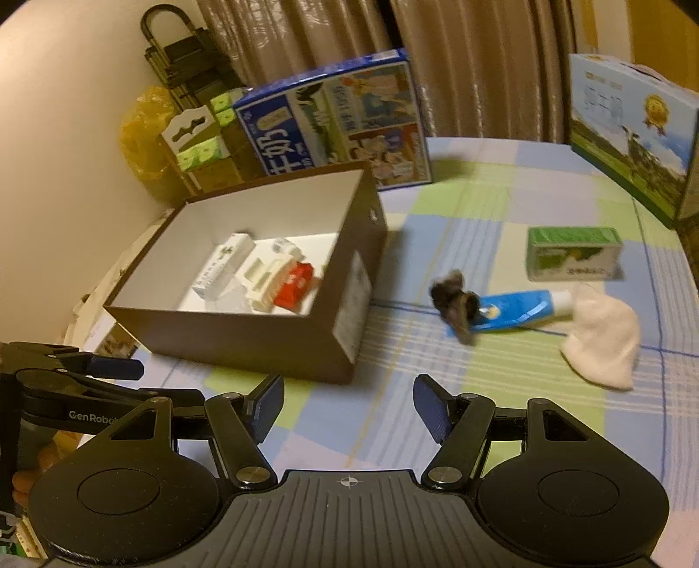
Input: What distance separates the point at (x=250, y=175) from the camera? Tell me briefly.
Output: 125.9 cm.
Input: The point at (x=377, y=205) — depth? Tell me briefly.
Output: 41.3 cm, roughly.
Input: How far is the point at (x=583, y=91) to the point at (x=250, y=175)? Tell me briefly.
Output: I'd say 122.5 cm.
